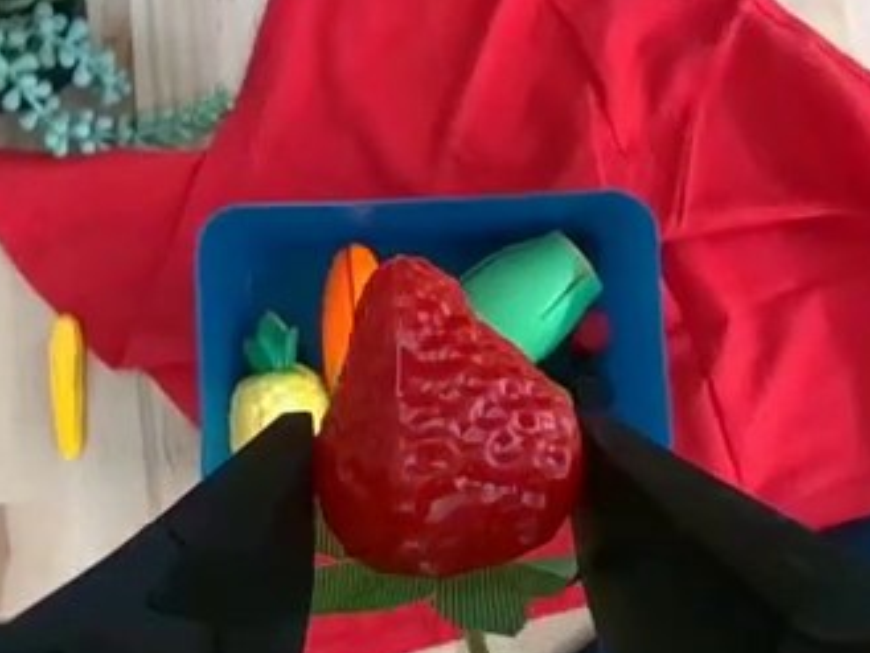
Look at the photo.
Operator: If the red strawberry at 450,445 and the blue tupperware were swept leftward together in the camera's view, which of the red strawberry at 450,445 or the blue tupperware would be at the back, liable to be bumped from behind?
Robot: The red strawberry
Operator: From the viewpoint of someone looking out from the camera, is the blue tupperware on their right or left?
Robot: Left
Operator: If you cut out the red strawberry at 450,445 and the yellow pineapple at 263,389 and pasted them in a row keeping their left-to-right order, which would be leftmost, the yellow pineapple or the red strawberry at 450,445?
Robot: The yellow pineapple
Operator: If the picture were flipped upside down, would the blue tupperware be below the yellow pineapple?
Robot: Yes
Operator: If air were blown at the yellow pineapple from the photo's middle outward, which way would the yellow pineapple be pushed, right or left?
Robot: Left
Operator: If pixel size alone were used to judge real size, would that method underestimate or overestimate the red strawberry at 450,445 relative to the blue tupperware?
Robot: Overestimate
